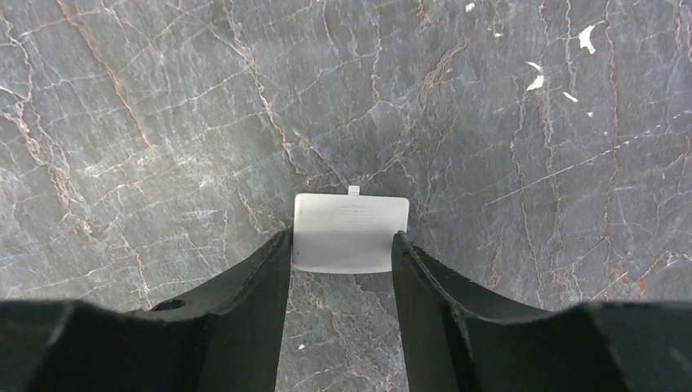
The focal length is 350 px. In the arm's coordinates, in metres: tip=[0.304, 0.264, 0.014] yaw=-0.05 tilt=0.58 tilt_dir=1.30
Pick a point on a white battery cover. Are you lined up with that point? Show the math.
White battery cover: pixel (351, 220)
Going straight down, the gripper lands at: (339, 235)
Error right in the picture ≈ 0.005 m
Error up in the picture ≈ 0.006 m
Picture right, in the arm's axes = (cos(yaw), sin(yaw)) = (cos(-0.05), sin(-0.05)) = (0.999, -0.050)
Picture up, in the arm's axes = (-sin(yaw), cos(yaw)) = (0.050, 0.999)
Move = error right * picture right + error up * picture up = 0.005 * (0.999, -0.050) + 0.006 * (0.050, 0.999) = (0.005, 0.006) m
Goal = tip + move = (0.304, 0.264) + (0.005, 0.006) = (0.309, 0.270) m
Distance to move = sqrt(0.005^2 + 0.006^2) = 0.008 m
Lined up (within 0.02 m)? 0.008 < 0.02, so yes
